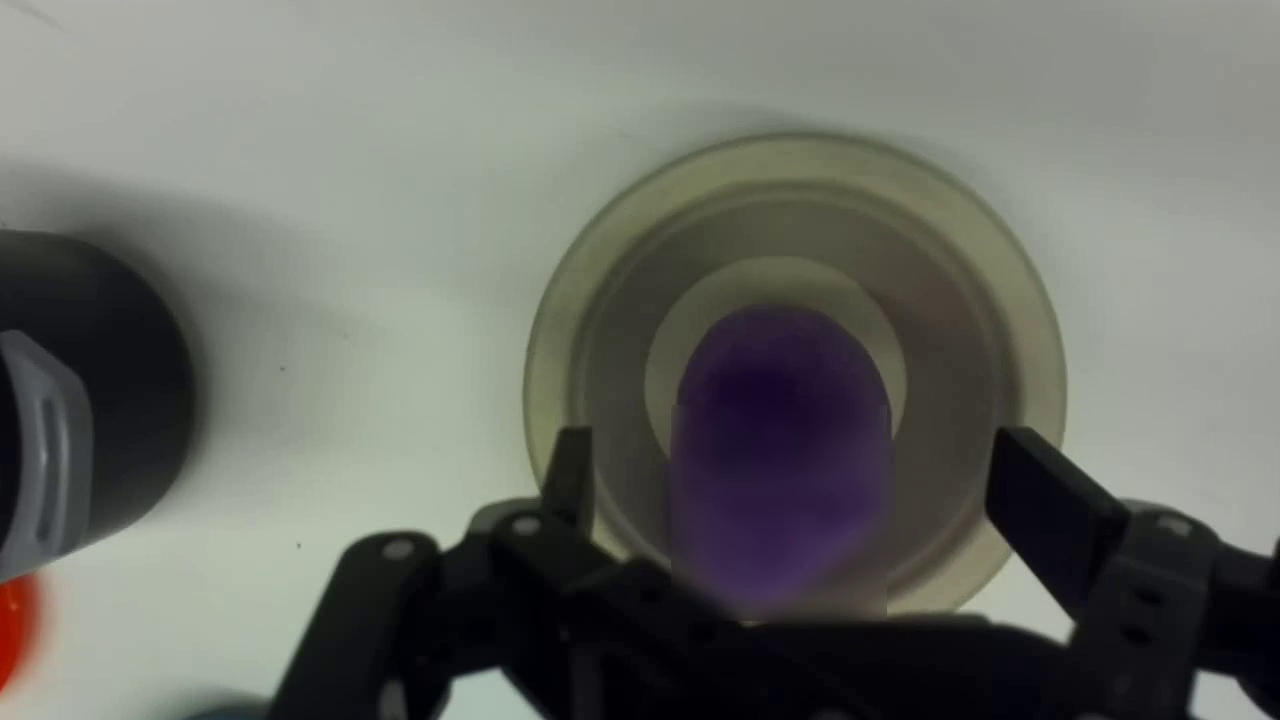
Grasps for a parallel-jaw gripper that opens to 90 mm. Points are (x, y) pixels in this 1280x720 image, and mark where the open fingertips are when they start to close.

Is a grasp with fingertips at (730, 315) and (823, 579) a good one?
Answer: No

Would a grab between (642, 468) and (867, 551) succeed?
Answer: Yes

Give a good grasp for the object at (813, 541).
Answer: [[645, 483], [909, 429]]

